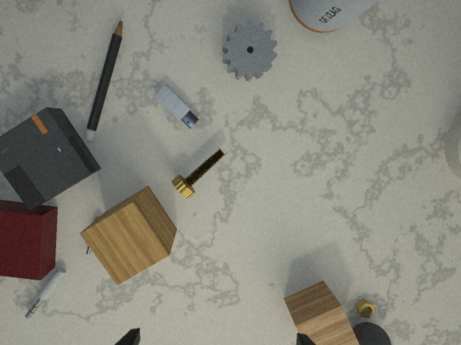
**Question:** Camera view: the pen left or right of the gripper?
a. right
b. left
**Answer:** b.

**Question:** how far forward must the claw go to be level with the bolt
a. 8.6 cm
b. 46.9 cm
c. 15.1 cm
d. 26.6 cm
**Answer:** c.

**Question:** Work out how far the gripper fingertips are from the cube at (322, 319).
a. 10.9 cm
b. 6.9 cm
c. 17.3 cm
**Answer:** c.

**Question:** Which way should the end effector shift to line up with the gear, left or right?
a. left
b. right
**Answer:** b.

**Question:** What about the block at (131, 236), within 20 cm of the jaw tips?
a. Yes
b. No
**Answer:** a.

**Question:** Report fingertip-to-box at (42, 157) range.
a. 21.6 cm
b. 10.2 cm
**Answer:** a.

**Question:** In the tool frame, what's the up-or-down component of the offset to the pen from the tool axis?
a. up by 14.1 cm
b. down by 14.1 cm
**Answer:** a.

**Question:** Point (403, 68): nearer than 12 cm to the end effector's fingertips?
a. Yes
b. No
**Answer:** b.

